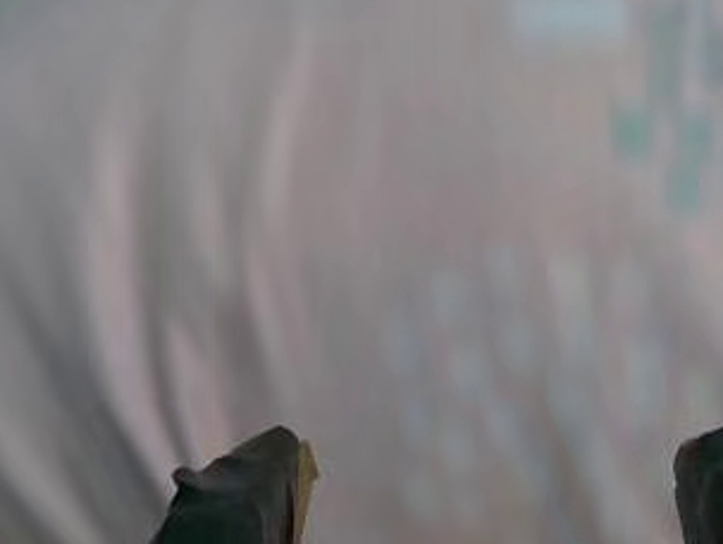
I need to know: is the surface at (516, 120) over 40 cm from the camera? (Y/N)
N
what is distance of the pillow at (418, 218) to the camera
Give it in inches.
Depth: 7.1 in.
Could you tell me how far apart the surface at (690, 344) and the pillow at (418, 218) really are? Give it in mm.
Around 54 mm, point to point.
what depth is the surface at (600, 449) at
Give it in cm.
About 16.3 cm.
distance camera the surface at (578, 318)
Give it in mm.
Its depth is about 167 mm.
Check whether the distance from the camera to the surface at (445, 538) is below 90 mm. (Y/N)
N
